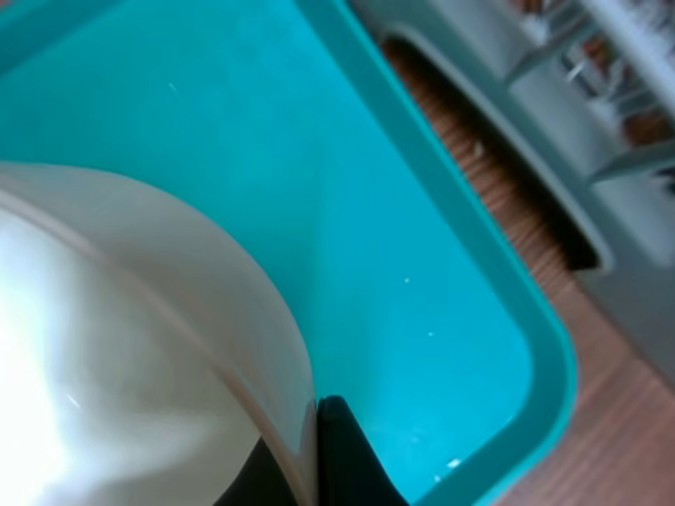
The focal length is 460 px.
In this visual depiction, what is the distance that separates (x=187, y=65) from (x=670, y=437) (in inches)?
12.63

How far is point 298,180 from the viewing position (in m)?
0.215

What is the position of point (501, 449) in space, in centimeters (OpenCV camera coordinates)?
(8.3, 10.0, 23.5)

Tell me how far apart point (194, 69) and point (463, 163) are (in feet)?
0.449

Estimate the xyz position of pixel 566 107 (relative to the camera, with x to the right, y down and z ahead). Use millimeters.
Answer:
(88, -56, 180)

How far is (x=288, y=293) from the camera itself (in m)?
0.214

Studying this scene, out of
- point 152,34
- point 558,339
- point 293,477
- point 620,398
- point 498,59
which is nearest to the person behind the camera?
point 293,477

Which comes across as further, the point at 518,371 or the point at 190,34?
the point at 518,371

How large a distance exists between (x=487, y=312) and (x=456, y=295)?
0.019 metres

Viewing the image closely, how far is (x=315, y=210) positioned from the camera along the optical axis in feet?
0.712

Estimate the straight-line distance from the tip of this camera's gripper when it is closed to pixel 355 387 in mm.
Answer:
131

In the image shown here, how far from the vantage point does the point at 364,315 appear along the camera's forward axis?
0.729ft

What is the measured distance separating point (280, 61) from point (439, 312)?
14.3 centimetres

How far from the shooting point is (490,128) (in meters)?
0.238

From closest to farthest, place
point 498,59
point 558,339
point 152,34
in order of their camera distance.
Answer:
point 498,59 → point 152,34 → point 558,339

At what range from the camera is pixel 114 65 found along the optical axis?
0.199 m

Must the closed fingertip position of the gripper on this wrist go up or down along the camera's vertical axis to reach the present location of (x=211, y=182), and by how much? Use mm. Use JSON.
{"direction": "up", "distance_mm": 67}

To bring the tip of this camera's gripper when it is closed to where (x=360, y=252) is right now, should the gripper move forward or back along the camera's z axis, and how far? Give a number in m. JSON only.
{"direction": "forward", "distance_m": 0.126}

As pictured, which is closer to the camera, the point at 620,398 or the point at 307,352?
the point at 307,352

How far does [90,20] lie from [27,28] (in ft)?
0.083

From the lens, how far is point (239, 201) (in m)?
0.210

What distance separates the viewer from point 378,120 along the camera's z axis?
221mm

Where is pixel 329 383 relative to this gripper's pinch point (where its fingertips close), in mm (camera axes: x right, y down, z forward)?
(2, 28, 124)

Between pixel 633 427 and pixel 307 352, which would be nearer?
pixel 307 352

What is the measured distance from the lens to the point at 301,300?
216mm

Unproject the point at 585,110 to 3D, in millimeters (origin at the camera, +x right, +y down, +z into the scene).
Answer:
(93, -54, 176)

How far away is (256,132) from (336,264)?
0.072 m
